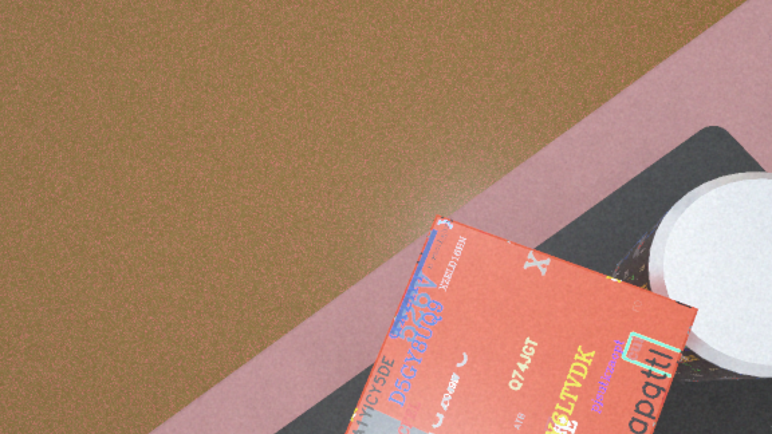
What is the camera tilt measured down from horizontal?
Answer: Roughly 72°
